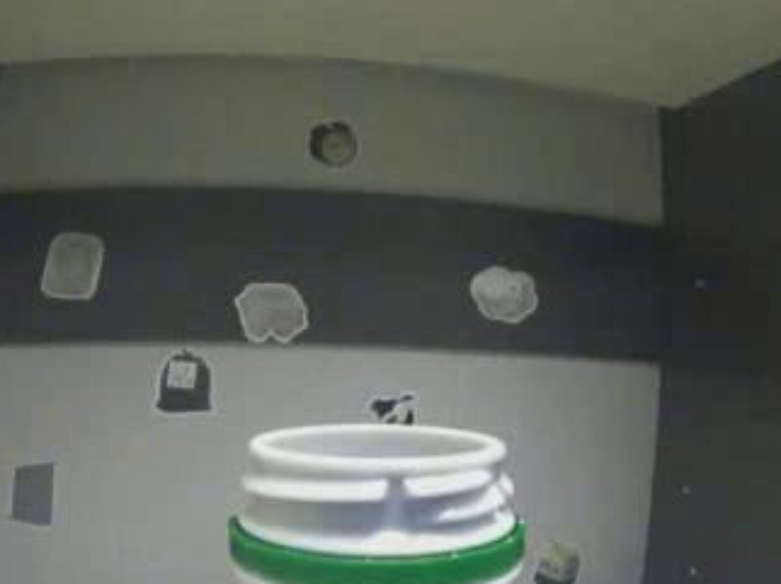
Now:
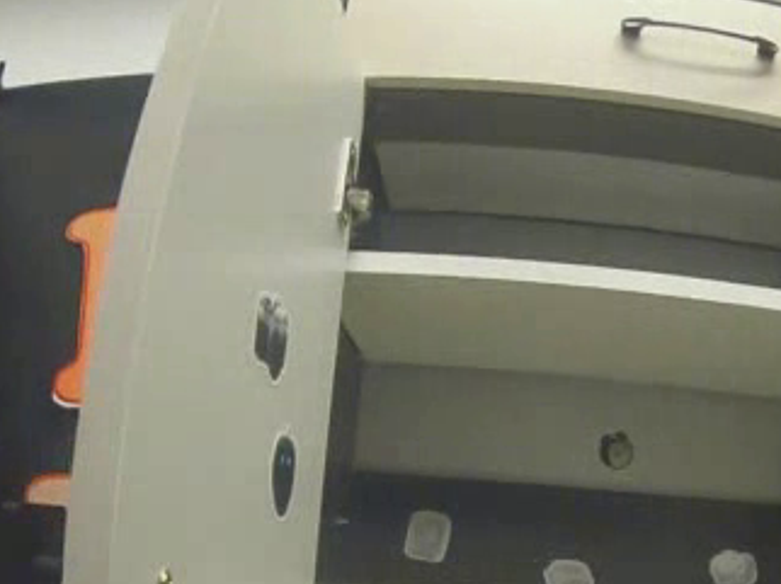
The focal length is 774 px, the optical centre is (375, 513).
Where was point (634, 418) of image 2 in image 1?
[357, 104]
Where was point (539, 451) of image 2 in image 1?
[226, 151]
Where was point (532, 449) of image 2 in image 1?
[216, 148]
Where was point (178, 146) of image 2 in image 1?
out of view
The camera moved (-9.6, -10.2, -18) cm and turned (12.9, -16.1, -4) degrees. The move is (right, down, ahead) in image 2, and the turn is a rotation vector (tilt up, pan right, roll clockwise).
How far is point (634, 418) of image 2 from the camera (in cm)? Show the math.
Match in image 1: (357, 104)
Lens distortion: too large to triangulate
Depth ≈ 69.6 cm
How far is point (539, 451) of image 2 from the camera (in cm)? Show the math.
Match in image 1: (226, 151)
Lens distortion: too large to triangulate
Depth ≈ 70.1 cm
